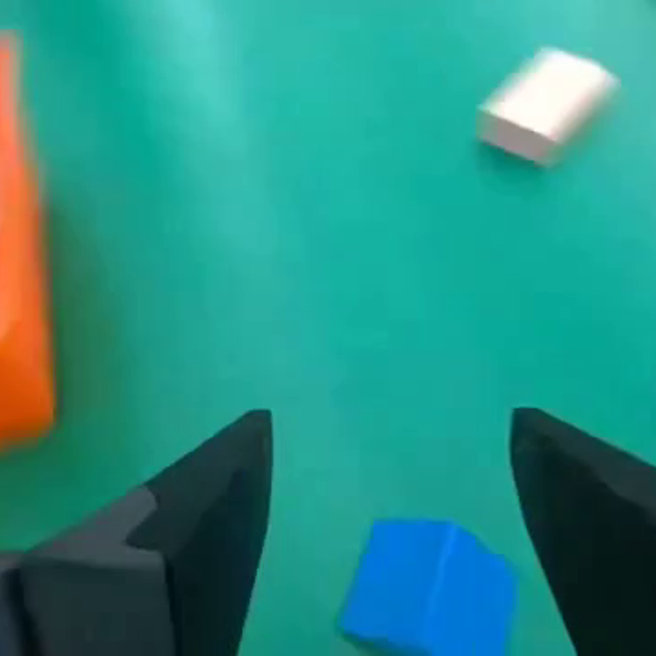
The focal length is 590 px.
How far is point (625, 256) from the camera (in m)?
0.212
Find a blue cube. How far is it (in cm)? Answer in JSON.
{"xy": [412, 565], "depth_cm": 14.6}
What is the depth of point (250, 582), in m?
0.088
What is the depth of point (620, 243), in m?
0.215
